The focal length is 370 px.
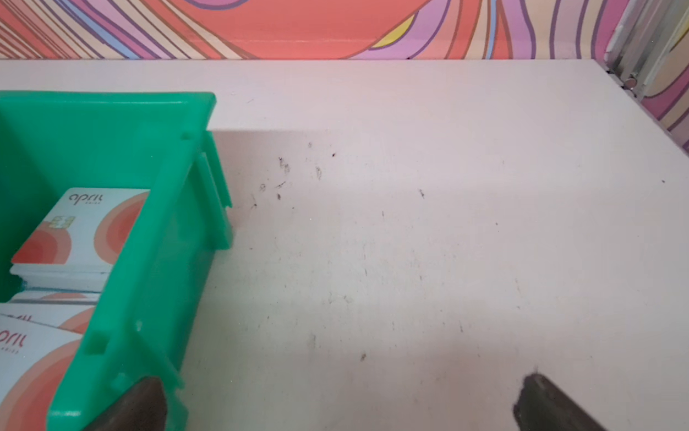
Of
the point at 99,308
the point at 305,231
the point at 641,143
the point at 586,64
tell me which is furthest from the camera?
the point at 586,64

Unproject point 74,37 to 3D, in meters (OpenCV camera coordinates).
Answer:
(-0.302, -0.187, 0.397)

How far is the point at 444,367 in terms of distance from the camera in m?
0.179

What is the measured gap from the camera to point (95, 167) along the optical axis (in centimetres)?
20.8

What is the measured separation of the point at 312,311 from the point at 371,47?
0.306 m

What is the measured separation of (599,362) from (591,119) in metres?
0.206

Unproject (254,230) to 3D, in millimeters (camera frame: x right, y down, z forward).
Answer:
(-56, 8, 231)

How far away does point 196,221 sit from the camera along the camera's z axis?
18.2 cm

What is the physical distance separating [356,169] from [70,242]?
174 mm

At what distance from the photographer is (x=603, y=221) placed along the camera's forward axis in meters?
0.236

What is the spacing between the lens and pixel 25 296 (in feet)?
0.604

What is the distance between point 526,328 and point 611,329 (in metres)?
0.042

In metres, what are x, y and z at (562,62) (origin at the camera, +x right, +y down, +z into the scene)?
(0.221, -0.146, 0.365)

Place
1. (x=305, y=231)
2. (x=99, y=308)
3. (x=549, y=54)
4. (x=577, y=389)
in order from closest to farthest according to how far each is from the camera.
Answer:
(x=99, y=308), (x=577, y=389), (x=305, y=231), (x=549, y=54)

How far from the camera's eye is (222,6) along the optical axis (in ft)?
1.227

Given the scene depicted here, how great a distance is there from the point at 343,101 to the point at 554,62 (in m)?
0.225

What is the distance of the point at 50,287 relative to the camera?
0.190 meters

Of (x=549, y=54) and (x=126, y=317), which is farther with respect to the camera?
(x=549, y=54)

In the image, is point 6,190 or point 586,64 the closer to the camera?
point 6,190

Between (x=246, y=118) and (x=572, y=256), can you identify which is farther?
(x=246, y=118)

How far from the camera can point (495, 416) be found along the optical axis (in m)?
0.166

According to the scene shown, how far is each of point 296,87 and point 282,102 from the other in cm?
2.6

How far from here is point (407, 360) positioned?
0.181 metres
